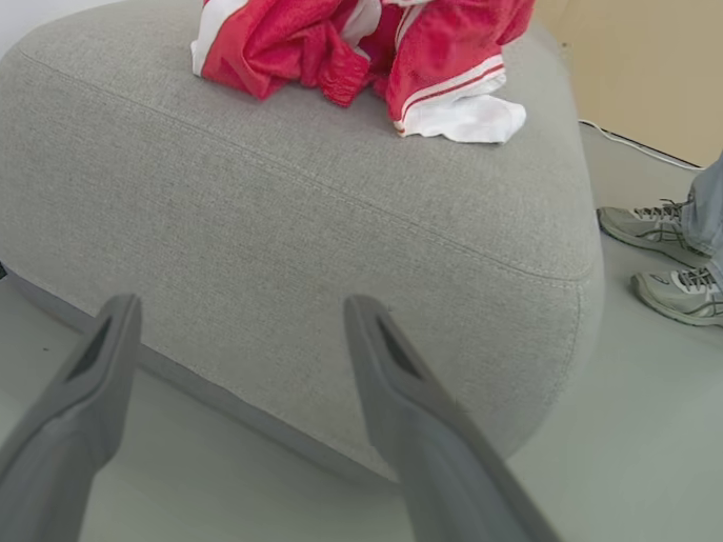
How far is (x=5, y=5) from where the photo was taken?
402 millimetres

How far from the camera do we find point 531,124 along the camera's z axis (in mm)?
504

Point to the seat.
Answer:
(263, 189)

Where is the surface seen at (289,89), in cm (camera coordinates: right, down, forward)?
(-5.3, -14.1, 39.0)

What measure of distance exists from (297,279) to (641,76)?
1.813m

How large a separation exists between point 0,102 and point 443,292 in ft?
1.265

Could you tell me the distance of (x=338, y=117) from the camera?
388 millimetres

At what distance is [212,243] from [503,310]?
0.207 m

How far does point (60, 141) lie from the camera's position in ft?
1.207

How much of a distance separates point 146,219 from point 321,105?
161 mm

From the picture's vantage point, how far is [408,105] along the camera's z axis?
1.254 feet

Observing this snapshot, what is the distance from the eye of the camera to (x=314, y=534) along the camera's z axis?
0.502m

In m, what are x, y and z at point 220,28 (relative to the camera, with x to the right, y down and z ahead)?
(-0.097, -0.173, 0.345)

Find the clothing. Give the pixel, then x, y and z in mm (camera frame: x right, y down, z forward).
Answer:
(463, 0), at (67, -177, 342)

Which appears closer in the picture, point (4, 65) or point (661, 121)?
point (4, 65)

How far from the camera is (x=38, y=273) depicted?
17.27 inches

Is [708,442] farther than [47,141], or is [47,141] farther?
[708,442]

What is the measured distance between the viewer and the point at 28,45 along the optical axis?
37.7 cm

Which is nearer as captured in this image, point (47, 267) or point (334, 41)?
point (334, 41)
